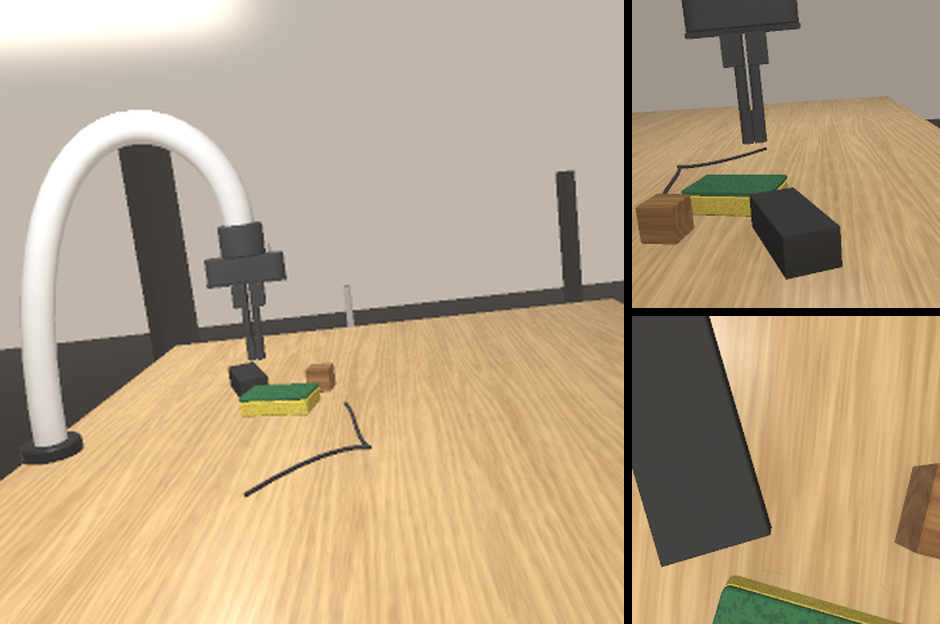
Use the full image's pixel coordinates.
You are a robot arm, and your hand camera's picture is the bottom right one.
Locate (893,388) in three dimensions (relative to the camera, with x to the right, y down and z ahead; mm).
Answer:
(58, -43, 241)

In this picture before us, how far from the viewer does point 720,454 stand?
20.0 cm

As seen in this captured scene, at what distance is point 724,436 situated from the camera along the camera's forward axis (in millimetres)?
200

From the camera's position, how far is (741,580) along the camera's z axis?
22.5cm

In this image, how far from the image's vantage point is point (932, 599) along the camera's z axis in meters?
0.237

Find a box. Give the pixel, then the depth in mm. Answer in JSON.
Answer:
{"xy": [678, 417], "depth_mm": 200}

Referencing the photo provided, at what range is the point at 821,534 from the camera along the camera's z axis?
237 mm

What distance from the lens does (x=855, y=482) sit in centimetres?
23.9

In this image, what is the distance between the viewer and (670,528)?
0.198 metres

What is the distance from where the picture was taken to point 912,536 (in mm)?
209
